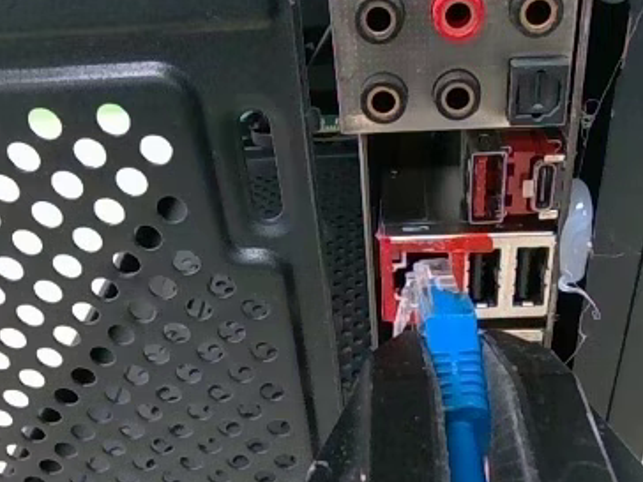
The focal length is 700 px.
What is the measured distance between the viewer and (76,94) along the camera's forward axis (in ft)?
0.368

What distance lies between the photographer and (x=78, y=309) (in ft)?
0.444

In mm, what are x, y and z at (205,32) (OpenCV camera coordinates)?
(-17, -31, 109)

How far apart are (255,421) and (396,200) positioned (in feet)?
0.193

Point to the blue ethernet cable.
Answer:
(467, 468)

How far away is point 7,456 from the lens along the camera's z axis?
0.157 meters

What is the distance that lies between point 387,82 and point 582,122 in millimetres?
33

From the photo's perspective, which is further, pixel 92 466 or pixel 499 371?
pixel 92 466

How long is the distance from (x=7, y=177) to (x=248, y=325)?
0.160 feet

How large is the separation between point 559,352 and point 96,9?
10.5cm

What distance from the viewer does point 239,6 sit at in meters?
0.106

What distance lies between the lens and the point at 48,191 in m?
0.122

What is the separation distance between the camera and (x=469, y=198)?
123mm

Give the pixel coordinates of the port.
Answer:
[414, 255]

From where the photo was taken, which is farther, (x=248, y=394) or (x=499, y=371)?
(x=248, y=394)

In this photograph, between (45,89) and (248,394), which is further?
(248,394)

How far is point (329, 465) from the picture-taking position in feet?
0.224

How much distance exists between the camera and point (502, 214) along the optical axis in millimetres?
124

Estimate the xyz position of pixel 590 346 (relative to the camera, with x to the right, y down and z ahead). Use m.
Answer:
(0.055, 0.021, 0.136)
